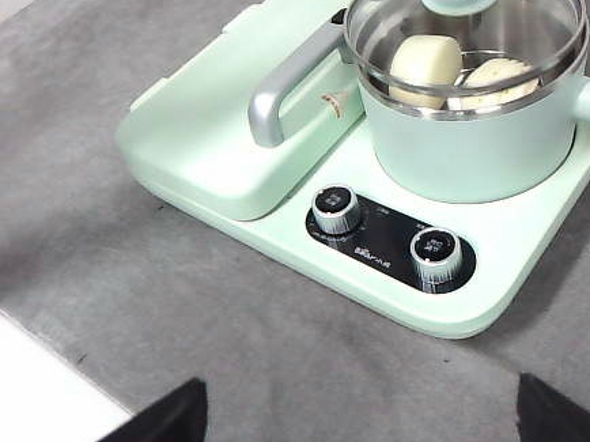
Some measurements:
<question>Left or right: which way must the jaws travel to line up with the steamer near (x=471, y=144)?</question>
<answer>right</answer>
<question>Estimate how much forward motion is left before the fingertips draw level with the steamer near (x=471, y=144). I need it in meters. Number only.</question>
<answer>0.290</answer>
